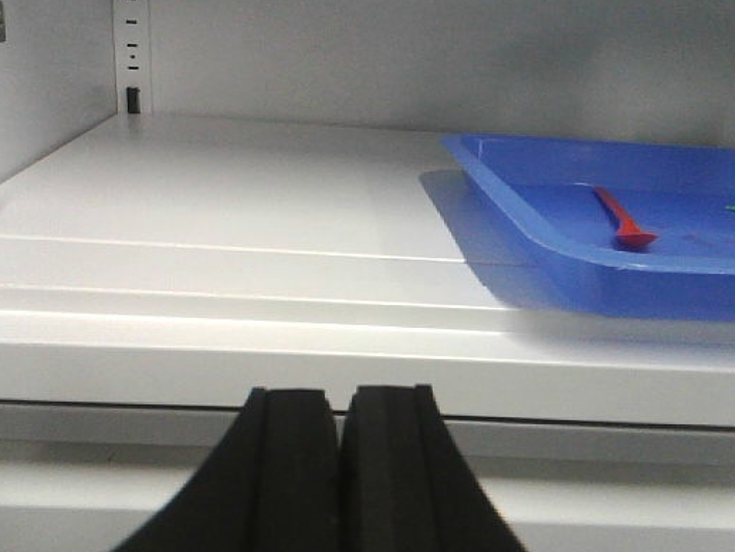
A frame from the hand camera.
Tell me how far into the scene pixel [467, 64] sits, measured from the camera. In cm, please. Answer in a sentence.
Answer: In camera coordinates, pixel [467, 64] has a depth of 64.4 centimetres.
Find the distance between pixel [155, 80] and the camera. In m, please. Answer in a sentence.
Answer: Pixel [155, 80] appears at a camera distance of 0.626 metres.
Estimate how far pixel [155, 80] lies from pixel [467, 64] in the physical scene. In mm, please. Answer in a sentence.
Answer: In the real scene, pixel [467, 64] and pixel [155, 80] are separated by 286 millimetres, point to point.
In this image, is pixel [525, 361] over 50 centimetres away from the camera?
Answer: Nope.
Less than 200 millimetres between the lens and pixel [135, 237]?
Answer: Nope.
